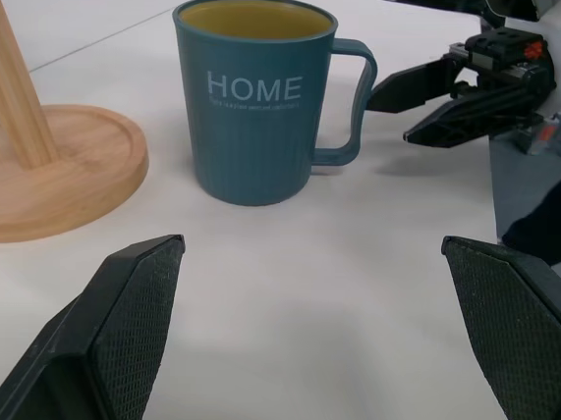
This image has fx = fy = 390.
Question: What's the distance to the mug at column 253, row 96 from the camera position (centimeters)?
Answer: 18.0 cm

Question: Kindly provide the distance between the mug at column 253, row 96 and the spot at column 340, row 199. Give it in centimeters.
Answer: 8.8 cm

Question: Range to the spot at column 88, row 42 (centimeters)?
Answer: 39.0 cm

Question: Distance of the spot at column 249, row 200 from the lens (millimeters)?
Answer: 223 mm

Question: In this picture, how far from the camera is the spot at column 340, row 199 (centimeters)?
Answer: 23.7 cm

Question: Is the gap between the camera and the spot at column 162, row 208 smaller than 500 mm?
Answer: yes

